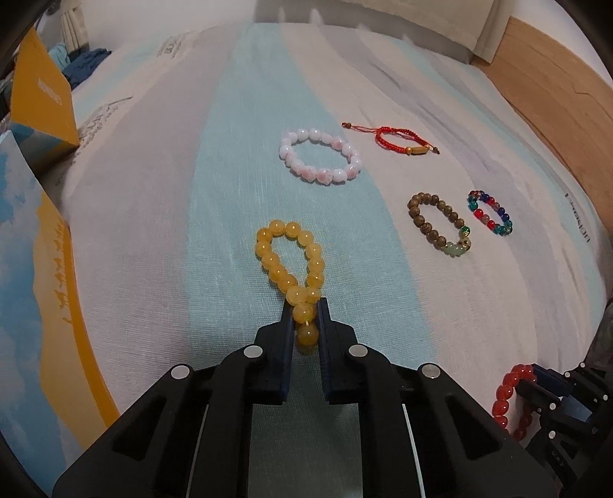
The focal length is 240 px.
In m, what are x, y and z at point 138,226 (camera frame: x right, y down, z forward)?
(-0.120, -0.018, 0.140)

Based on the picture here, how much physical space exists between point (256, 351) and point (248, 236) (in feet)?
0.287

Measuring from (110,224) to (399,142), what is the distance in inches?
11.57

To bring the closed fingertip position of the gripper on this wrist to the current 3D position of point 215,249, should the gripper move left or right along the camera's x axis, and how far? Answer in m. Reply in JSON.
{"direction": "left", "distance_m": 0.055}

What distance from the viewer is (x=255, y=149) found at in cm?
19.2

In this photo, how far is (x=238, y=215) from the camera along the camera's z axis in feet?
0.504

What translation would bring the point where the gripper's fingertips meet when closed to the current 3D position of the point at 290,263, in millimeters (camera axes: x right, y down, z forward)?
(-8, -28, 10)

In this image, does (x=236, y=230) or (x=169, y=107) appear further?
(x=169, y=107)

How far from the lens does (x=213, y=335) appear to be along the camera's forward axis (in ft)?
0.375

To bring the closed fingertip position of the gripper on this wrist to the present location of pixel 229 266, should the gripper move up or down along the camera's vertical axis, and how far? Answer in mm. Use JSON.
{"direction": "up", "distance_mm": 26}

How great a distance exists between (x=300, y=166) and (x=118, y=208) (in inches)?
6.08

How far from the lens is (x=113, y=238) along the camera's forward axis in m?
0.132

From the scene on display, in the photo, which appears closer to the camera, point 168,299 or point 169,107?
point 168,299

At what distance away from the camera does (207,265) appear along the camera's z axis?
0.133 metres

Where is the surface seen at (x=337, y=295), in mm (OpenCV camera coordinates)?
(19, 26, 135)

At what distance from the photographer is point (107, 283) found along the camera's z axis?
11.5 centimetres

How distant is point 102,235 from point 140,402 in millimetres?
151

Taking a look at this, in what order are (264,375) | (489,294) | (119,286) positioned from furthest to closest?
(489,294) → (119,286) → (264,375)

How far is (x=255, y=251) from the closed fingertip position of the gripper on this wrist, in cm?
4.6

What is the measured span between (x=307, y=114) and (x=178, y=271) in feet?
0.723

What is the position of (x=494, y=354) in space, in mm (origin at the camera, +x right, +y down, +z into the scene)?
(146, 79, 124)

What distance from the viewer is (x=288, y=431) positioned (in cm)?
9.5

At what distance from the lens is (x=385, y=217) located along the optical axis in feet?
0.550

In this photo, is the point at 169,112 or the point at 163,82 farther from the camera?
the point at 163,82

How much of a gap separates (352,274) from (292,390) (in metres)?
0.077

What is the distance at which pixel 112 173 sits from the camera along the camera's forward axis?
164 millimetres

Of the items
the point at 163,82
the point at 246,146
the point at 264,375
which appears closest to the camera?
the point at 264,375
